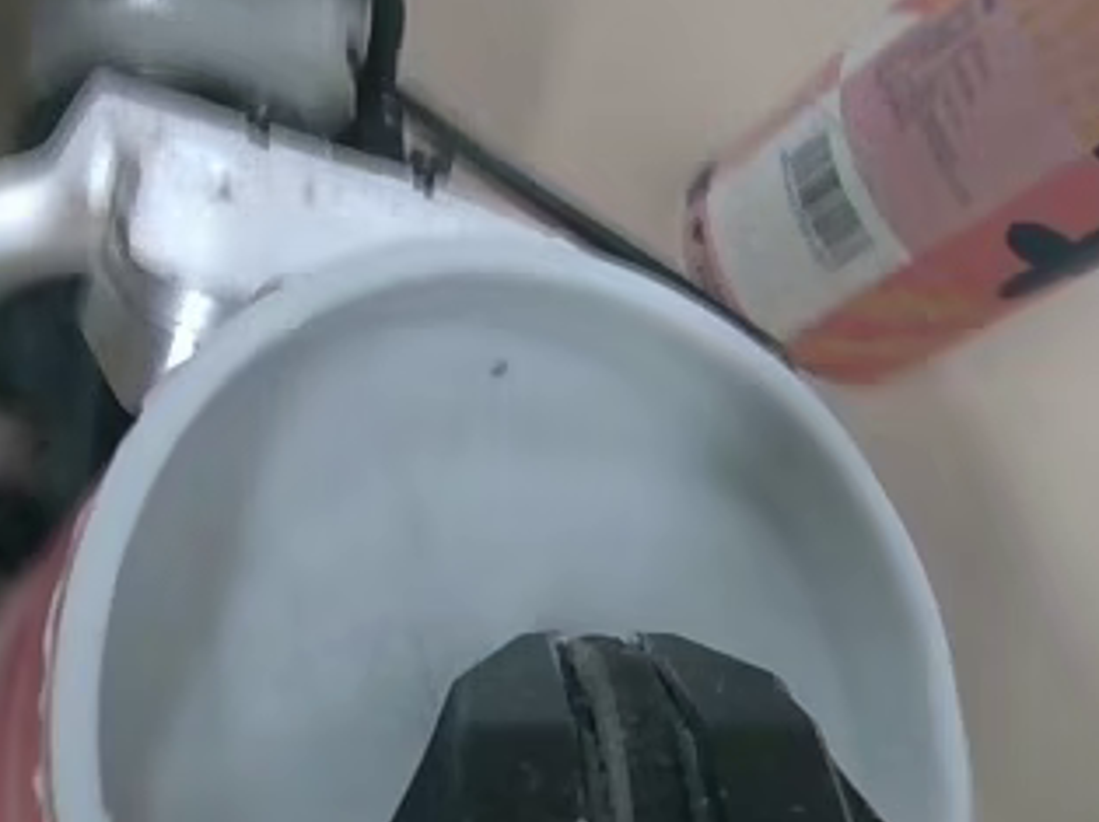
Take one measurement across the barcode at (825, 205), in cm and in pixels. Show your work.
Real span ≈ 2.6 cm
Endpoints: (800, 145), (849, 261)
Span in the image = √((849 − 800)² + (261 − 145)²) = 126 px
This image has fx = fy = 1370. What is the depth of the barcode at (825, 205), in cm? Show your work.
Depth = focal length × real span ÷ span in the image = 1370 × 2.6 ÷ 126 = 28.3 cm
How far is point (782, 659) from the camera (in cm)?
11.5
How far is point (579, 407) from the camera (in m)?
0.112
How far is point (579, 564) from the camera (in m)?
0.113
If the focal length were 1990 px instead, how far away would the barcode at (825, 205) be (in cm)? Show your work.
Depth = focal length × real span ÷ span in the image = 1990 × 2.6 ÷ 126 = 41.1 cm
